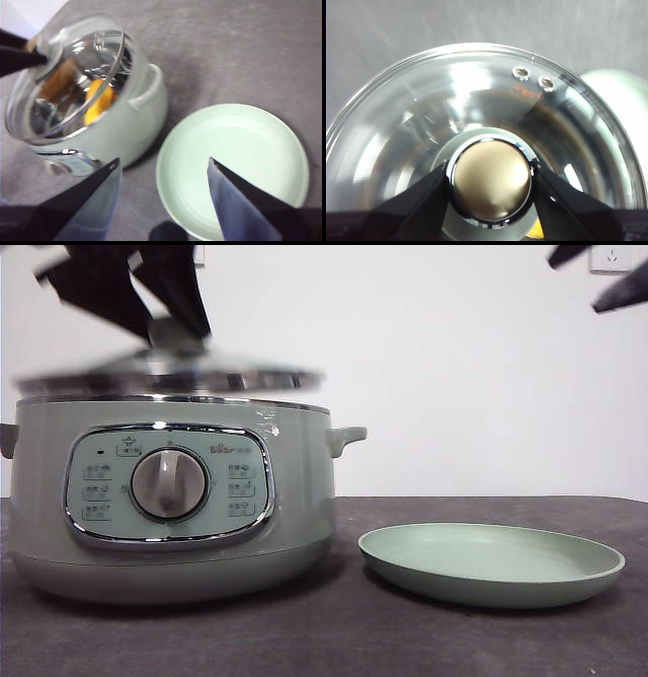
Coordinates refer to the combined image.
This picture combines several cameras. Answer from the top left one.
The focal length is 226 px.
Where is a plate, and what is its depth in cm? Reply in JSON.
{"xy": [237, 160], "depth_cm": 32.7}
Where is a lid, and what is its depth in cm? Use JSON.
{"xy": [65, 75], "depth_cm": 42.0}
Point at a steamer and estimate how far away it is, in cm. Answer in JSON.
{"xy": [141, 125], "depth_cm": 34.2}
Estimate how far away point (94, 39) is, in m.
0.401
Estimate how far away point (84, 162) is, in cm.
32.6
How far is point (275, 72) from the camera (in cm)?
38.8
